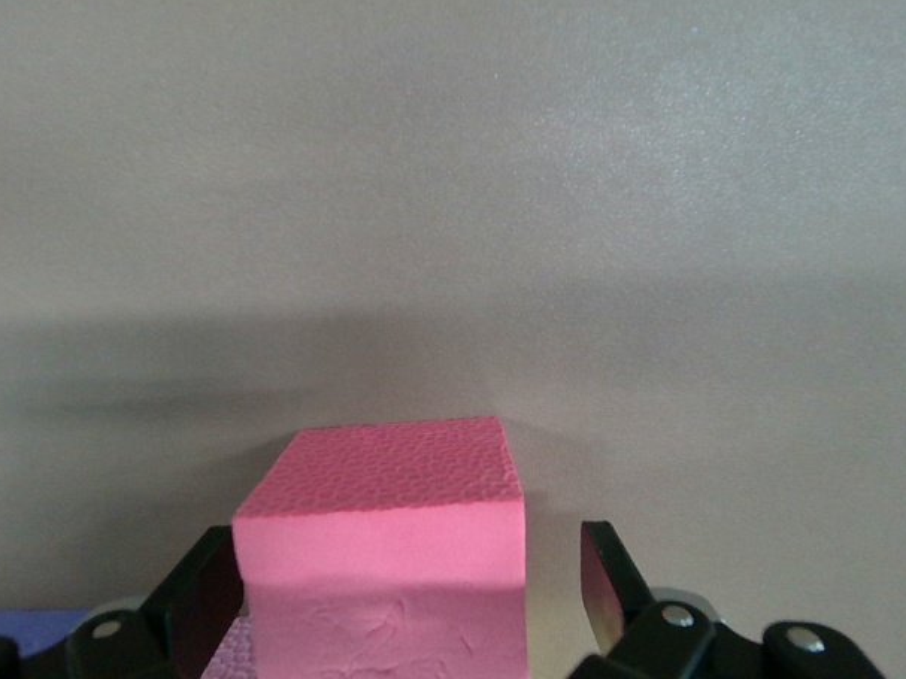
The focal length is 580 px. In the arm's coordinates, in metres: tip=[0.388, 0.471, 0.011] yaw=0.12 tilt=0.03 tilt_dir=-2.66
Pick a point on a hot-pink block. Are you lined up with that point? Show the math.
Hot-pink block: at (387, 537)
Spot straight below the gripper: (411, 533)
Gap right in the picture ≈ 0.000 m
Gap up in the picture ≈ 0.023 m
Picture right, in the arm's axes = (cos(yaw), sin(yaw)) = (cos(0.12), sin(0.12)) = (0.993, 0.120)
Picture up, in the arm's axes = (-sin(yaw), cos(yaw)) = (-0.120, 0.993)
Move = gap right × picture right + gap up × picture up = 0.000 × (0.993, 0.120) + 0.023 × (-0.120, 0.993) = (-0.003, 0.023) m
New position = tip + move = (0.388, 0.471) + (-0.003, 0.023) = (0.385, 0.494) m
Distance to move = √((-0.003)² + 0.023²) = 0.023 m
Lined up (within 0.02 m)? 0.023 ≥ 0.02, so no
